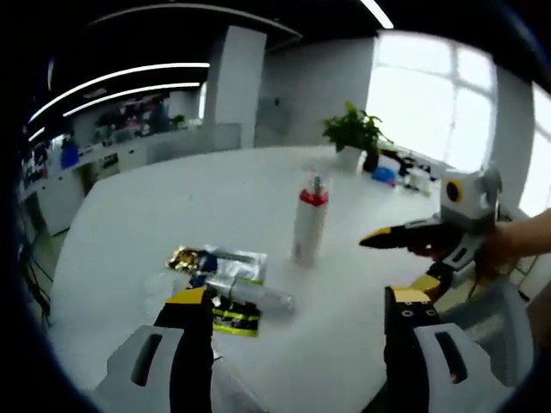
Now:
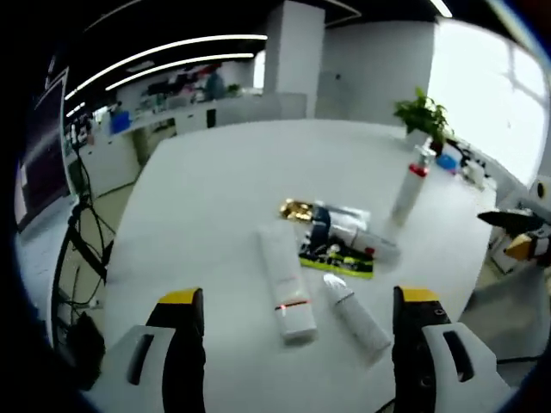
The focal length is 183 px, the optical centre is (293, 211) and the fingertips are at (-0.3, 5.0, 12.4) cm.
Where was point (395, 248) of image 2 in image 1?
[281, 300]
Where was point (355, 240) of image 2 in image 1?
[230, 295]
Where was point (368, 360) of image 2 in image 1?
out of view
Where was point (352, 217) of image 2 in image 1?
[243, 262]
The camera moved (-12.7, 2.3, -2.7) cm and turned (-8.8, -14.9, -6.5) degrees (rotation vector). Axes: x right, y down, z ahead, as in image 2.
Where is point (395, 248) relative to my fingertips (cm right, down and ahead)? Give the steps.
In image 1: (281, 300)
Lens distortion: too large to triangulate
Depth by eye: about 25.1 cm
Right of the camera: about 16.0 cm
Down from the camera: about 5.7 cm
Offset = (right, down, depth) - fingertips = (16.0, 5.7, 25.1) - (-0.3, 5.0, 12.4) = (16.3, 0.7, 12.7) cm
Is that point where the fingertips would close? no
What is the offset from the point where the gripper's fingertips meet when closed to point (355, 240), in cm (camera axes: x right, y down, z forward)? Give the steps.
In image 1: (230, 295)
Lens distortion: too large to triangulate
Depth by eye: about 26.9 cm
Right of the camera: about 9.5 cm
Down from the camera: about 4.4 cm
Offset = (right, down, depth) - fingertips = (9.5, 4.4, 26.9) - (-0.3, 5.0, 12.4) = (9.8, -0.6, 14.5) cm
Is that point where the fingertips would close? no
